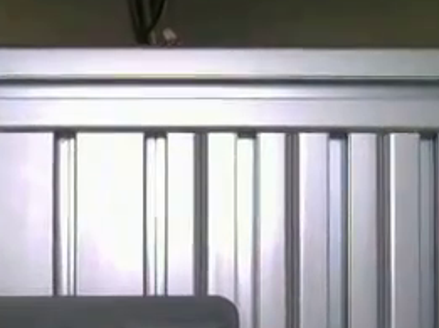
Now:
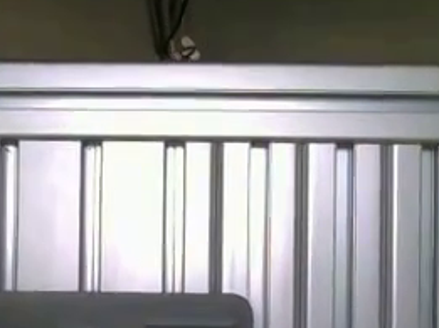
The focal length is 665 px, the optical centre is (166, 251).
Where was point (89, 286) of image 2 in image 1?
[65, 290]
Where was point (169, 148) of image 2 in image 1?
[149, 140]
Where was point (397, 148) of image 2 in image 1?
[394, 137]
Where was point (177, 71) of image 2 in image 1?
[156, 56]
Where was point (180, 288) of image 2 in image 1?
[163, 291]
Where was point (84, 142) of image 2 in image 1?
[57, 133]
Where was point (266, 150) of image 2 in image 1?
[254, 141]
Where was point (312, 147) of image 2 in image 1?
[302, 137]
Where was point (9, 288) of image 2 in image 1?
out of view
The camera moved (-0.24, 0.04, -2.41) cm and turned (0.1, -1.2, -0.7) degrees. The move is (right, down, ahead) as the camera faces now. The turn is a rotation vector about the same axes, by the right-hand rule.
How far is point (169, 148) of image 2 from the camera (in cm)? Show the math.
Same point in image 1: (149, 140)
Lens distortion: small
With the camera's turn undone = (149, 140) rotated by (-0.1, 1.2, 0.7) degrees = (164, 141)
Disparity in y = 141 − 148 = -7 px, too small to triangulate
Depth ≈ 31.5 cm
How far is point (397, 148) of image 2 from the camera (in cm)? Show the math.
Same point in image 1: (394, 137)
Lens distortion: small
With the camera's turn undone = (394, 137) rotated by (-0.1, 1.2, 0.7) degrees = (411, 140)
Disparity in x = 411 − 397 = 14 px
Pixels from centre = 411 − 166 = 245 px
Depth = (focal length × move right − pixels from centre × move ahead) ÷ disparity = (665 × (-0.24) − 245 × (-2.41)) ÷ 14 = (-159.6 − (-590.45)) ÷ 14 = 430.85 ÷ 14 = 30.8 cm
